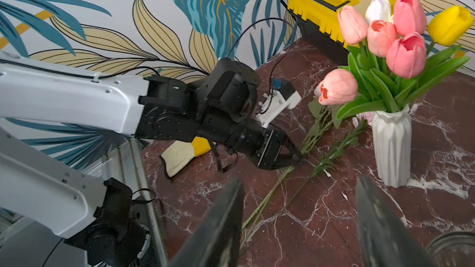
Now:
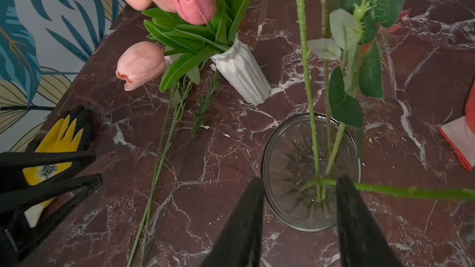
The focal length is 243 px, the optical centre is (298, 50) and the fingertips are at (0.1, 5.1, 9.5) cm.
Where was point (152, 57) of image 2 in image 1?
[351, 85]
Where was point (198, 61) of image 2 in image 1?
[368, 108]
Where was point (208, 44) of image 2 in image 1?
[385, 98]
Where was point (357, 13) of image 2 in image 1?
out of view
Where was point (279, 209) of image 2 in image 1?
out of view
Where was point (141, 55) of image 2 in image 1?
[344, 79]
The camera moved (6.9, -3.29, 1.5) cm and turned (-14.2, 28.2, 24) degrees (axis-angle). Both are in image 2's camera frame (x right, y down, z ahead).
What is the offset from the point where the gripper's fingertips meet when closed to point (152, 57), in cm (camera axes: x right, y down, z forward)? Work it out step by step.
Match in image 1: (351, 85)
Lens distortion: small
Corrected for the turn = (351, 85) rotated by (14.2, -28.2, -24) degrees = (229, 26)
Shift in x = 229 − 152 = 77 px
Pixels from centre = 229 − 298 = -69 px
Depth = (focal length × move right − pixels from centre × move ahead) / shift = (243 × 6.9 − (-69) × 1.5) / 77 = (1676.7 − (-103.5)) / 77 = 1780.2 / 77 = 23.1 cm
Right of the camera = (x − centre x) × depth / focal length = (152 − 298) × 23.1 / 243 = -13.9 cm
Down from the camera = (y − centre y) × depth / focal length = (57 − 50) × 23.1 / 243 = 0.7 cm
Offset = (right, down, depth) − fingertips = (-13.9, 0.7, 23.1) − (0.1, 5.1, 9.5) = (-14.0, -4.4, 13.6) cm
Is that point where the fingertips would close? no
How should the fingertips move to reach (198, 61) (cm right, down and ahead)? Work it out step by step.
Match in image 1: (368, 108)
Lens distortion: small
Corrected for the turn = (368, 108) rotated by (14.2, -28.2, -24) degrees = (253, 39)
Shift in x = 253 − 198 = 55 px
Pixels from centre = 253 − 298 = -45 px
Depth = (focal length × move right − pixels from centre × move ahead) / shift = (243 × 6.9 − (-45) × 1.5) / 55 = (1676.7 − (-67.5)) / 55 = 1744.2 / 55 = 31.7 cm
Right of the camera = (x − centre x) × depth / focal length = (198 − 298) × 31.7 / 243 = -13.0 cm
Down from the camera = (y − centre y) × depth / focal length = (61 − 50) × 31.7 / 243 = 1.4 cm
Offset = (right, down, depth) − fingertips = (-13.0, 1.4, 31.7) − (0.1, 5.1, 9.5) = (-13.1, -3.7, 22.2) cm
Is that point where the fingertips would close? no
